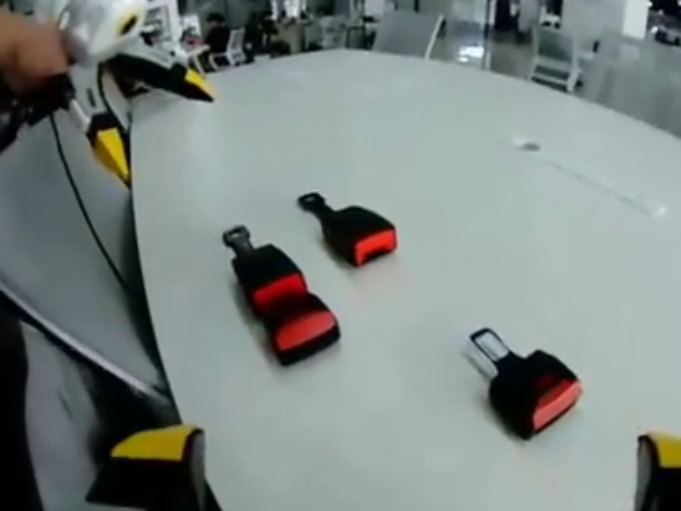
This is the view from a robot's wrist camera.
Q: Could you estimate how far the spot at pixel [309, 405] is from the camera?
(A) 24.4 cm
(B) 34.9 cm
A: A
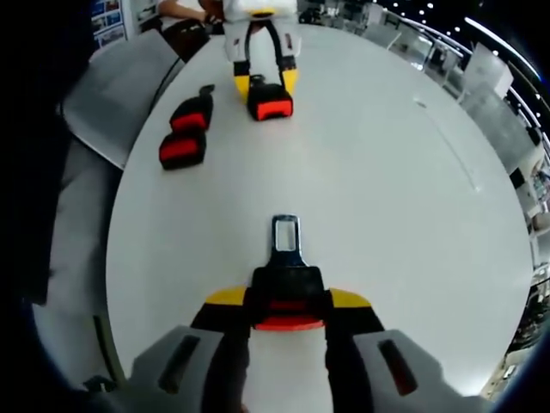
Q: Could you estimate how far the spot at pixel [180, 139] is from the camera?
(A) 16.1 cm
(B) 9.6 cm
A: A
